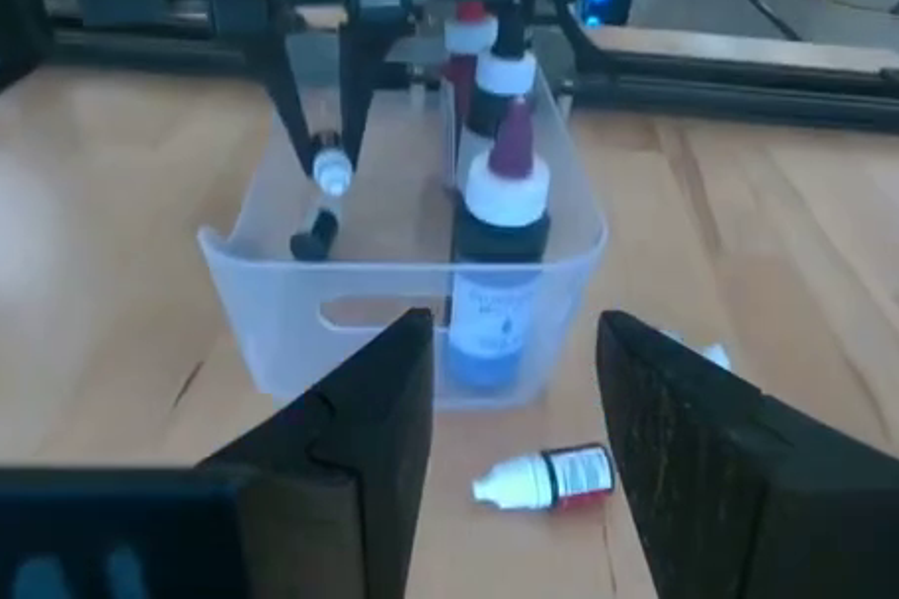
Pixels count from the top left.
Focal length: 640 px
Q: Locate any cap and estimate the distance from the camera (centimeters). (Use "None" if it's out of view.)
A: <328, 174>, 30.0 cm
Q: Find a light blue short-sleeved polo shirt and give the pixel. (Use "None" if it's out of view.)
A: None
